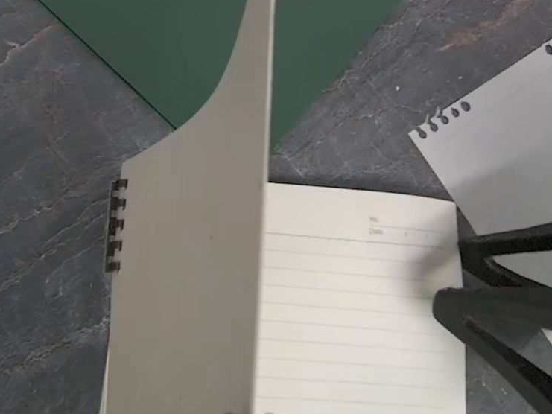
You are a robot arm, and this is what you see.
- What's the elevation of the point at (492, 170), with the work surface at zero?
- 0.000 m
